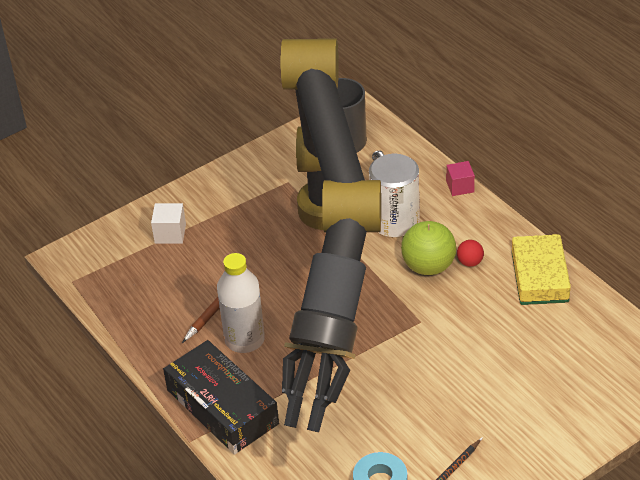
straight-line distance the sponge at column 540, row 269 to the block at column 168, row 223 (m) = 0.56
range point column 219, row 376 to the bottle at column 240, row 306 (m) = 0.10
which farther point column 545, row 122 vs the sponge at column 540, row 269 = point column 545, row 122
point column 233, row 390 camera range (m) = 2.03
the block at column 168, row 223 depth (m) = 2.28
camera-to-bottle at column 240, row 306 distance (m) = 2.08
greater camera distance (point column 219, row 376, point column 348, row 94) = point column 348, row 94
